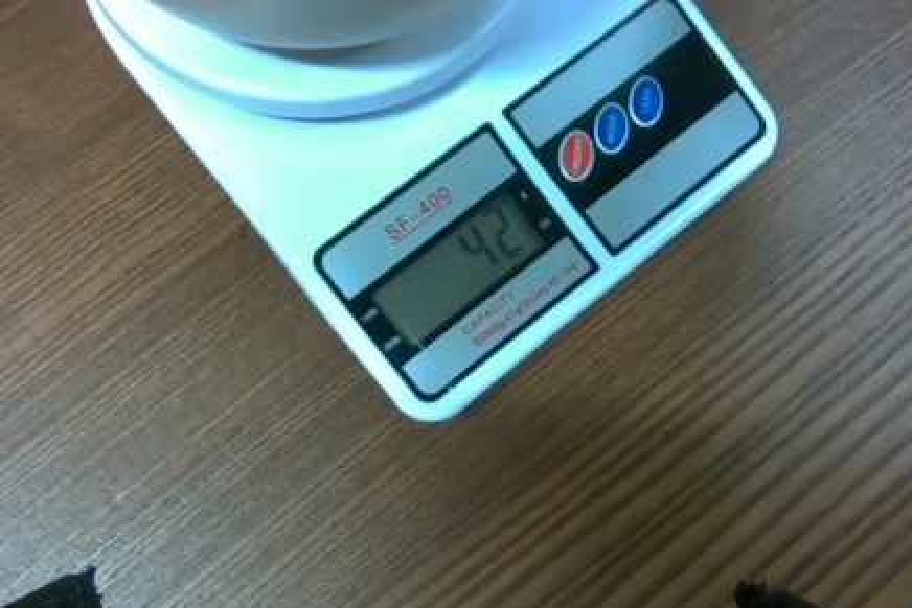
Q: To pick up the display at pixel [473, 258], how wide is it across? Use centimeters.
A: 2 centimeters
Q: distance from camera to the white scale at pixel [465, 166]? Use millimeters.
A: 202 millimeters
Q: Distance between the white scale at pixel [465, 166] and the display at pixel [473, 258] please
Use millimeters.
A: 28 millimeters
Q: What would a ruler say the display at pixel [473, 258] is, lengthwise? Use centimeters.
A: 5 centimeters
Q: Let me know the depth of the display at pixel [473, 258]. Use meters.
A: 0.20 meters
